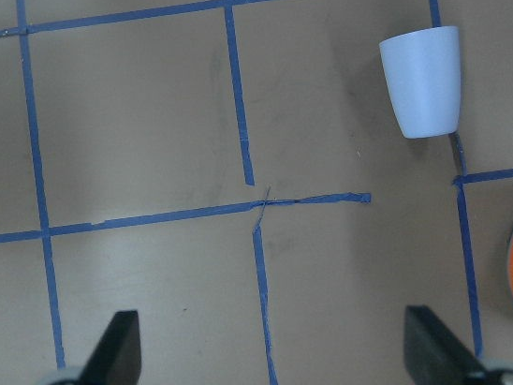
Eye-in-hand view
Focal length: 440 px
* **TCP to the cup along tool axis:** 29.1 cm
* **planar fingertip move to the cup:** 16.9 cm right, 13.1 cm up
